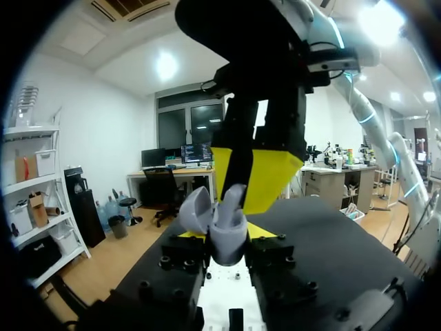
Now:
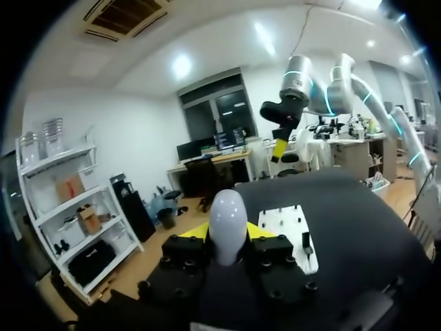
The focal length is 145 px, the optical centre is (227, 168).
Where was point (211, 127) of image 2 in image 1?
[180, 138]
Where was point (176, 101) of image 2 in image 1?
[152, 103]
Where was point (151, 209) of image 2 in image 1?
[103, 213]
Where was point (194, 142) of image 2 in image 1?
[160, 150]
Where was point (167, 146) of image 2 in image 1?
[131, 149]
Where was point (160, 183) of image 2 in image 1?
[118, 187]
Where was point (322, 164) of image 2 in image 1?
[291, 191]
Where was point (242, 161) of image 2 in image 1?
[206, 177]
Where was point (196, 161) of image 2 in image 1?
[158, 169]
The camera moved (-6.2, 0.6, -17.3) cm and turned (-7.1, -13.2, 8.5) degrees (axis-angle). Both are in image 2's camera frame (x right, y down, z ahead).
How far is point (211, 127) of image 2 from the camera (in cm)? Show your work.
Match in image 1: (180, 138)
Lens distortion: small
Corrected for the turn = (180, 138) rotated by (7.1, 13.2, -8.5) degrees = (209, 125)
Shift in x = 209 - 211 = -2 px, too small to triangulate
Depth: about 327.9 cm
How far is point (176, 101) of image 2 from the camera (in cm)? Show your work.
Match in image 1: (152, 103)
Lens distortion: too large to triangulate
Depth: about 319.3 cm
